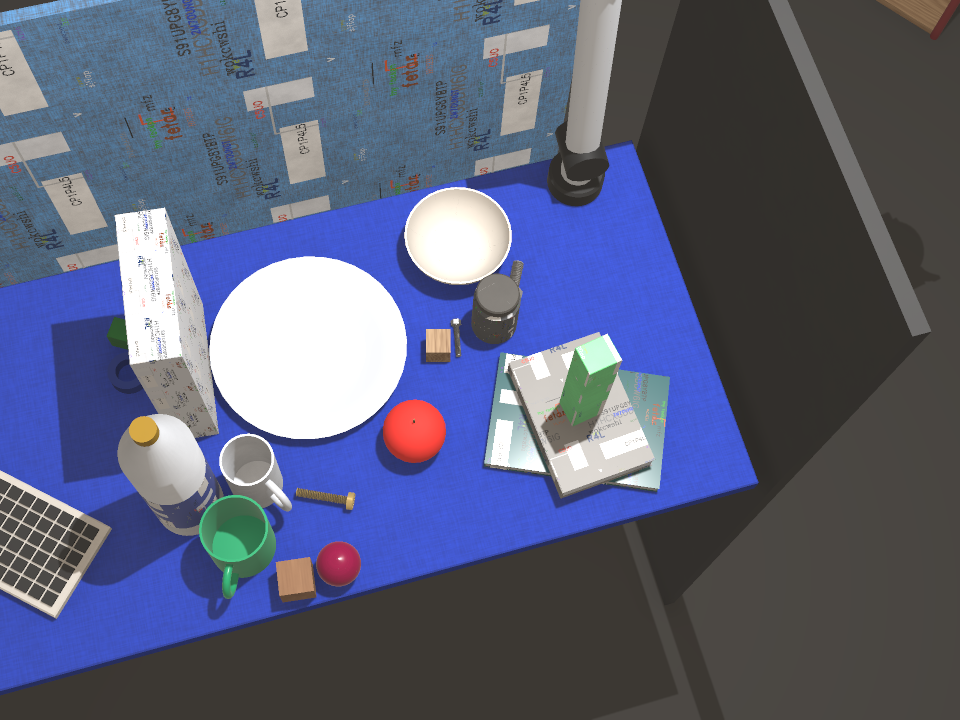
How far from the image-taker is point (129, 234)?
60.82 inches

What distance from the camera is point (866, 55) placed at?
120.10 inches

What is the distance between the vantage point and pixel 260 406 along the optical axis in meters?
1.765

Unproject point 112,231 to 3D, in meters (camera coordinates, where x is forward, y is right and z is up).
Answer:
(2.280, -0.634, 0.222)

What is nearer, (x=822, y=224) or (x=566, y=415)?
(x=822, y=224)

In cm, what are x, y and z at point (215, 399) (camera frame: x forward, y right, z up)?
(178.0, -35.6, -5.3)

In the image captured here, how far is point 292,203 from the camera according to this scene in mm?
2367

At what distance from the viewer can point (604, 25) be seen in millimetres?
1516

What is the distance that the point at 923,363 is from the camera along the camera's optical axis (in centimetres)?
278.0

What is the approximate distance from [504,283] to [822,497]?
3.932 feet

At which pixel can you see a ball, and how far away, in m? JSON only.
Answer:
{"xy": [338, 563], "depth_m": 1.650}

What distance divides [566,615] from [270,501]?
1.000 metres

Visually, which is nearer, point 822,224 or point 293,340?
point 822,224

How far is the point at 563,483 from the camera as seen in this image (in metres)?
1.712

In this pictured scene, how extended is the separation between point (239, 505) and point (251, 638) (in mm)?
926

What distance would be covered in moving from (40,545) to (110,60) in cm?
67.5

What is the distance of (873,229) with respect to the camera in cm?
130.9

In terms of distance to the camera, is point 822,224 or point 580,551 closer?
point 822,224
